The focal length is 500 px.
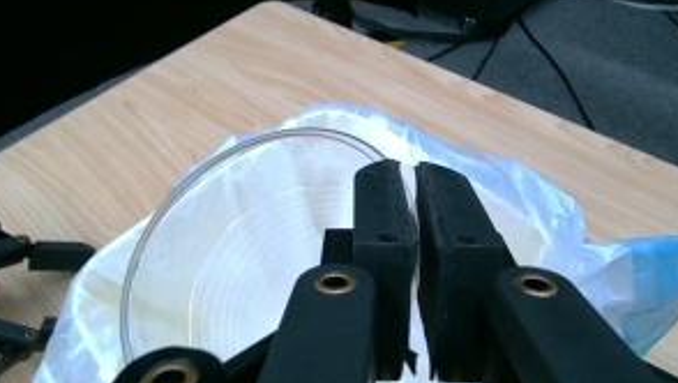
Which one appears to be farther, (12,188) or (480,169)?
(12,188)

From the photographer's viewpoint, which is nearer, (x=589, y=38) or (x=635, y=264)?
(x=635, y=264)

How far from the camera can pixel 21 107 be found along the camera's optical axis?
104.0cm

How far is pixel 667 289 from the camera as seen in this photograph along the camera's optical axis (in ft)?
0.547

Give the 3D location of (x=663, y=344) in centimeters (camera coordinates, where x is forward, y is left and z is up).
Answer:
(30.2, -20.0, -9.5)

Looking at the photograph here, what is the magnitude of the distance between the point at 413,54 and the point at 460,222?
1.575 metres

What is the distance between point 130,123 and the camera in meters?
0.504

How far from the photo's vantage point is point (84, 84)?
1112 mm

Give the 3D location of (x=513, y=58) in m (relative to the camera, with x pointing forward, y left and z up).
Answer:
(1.525, -0.545, 0.415)

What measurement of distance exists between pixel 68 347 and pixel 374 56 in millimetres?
419

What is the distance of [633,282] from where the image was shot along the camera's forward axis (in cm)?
16.4

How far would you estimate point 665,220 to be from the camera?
14.14 inches

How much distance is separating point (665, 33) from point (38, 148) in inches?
69.16

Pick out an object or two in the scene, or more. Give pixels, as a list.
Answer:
- clear round lid [222,241]

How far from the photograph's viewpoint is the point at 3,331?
0.997ft

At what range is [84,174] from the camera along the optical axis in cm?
46.4

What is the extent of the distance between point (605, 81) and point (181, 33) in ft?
3.867
